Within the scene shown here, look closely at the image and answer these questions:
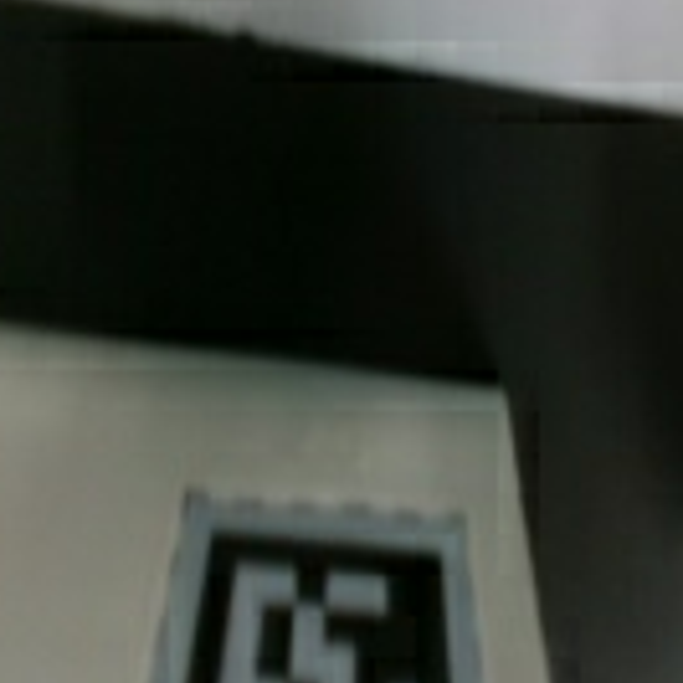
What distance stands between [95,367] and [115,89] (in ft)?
0.05

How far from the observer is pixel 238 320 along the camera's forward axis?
8.8 centimetres

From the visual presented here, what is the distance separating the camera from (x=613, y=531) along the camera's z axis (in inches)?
3.63

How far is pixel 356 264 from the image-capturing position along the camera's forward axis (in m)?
0.09

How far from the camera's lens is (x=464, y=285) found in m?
0.09

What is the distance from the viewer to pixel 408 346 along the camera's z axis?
0.287 feet

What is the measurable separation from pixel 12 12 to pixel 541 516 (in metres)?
0.06

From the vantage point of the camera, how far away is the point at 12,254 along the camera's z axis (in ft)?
0.28

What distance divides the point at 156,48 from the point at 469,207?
3.2cm

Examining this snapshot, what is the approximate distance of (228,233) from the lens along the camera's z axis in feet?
0.28

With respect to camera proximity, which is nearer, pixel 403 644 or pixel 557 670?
pixel 403 644

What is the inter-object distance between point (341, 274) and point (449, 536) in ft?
0.07

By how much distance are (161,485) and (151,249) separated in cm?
1.6

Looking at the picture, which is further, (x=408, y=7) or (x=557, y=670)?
(x=557, y=670)

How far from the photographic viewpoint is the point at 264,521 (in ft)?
0.24

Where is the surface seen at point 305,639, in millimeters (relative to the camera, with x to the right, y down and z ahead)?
(-3, 14, 67)

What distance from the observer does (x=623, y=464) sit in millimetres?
90

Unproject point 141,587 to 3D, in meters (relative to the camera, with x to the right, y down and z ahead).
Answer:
(-0.016, 0.011, 0.070)

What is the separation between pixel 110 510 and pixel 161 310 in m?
0.02

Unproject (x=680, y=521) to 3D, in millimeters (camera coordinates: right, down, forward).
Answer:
(39, 12, 91)
